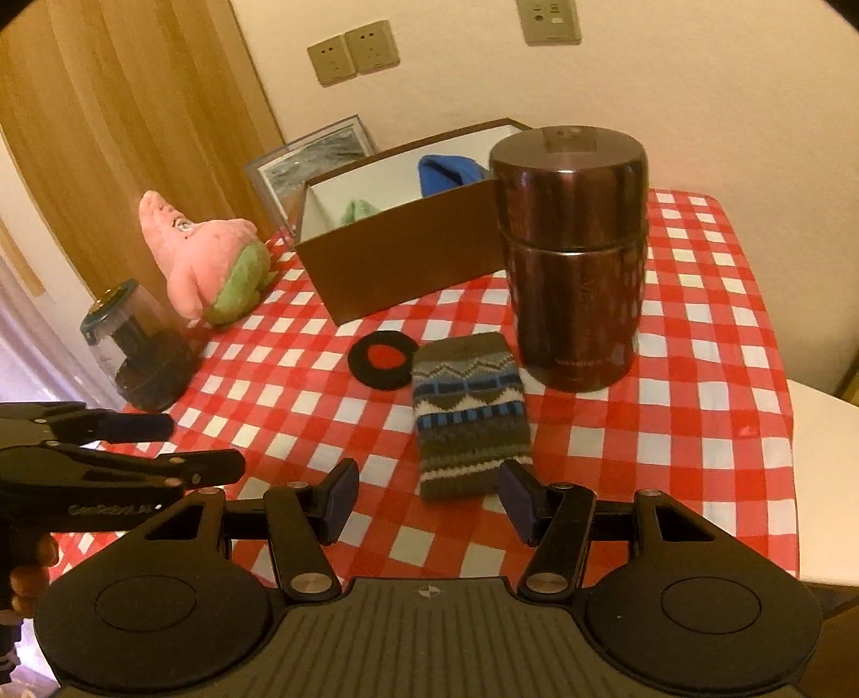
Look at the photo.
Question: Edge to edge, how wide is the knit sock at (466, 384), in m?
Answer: 0.09 metres

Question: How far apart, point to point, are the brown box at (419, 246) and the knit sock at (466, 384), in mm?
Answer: 169 millimetres

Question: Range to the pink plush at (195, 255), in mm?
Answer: 460 millimetres

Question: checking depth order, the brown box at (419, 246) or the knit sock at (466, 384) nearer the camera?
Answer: The knit sock

